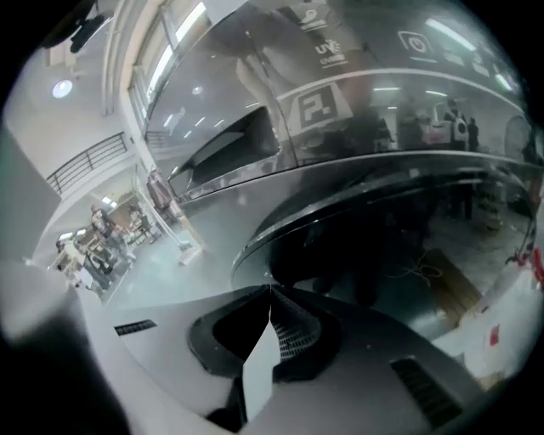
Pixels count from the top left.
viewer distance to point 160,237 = 259cm
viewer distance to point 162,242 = 222cm
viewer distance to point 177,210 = 296cm
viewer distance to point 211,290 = 89cm
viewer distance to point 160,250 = 194cm
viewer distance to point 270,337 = 52cm
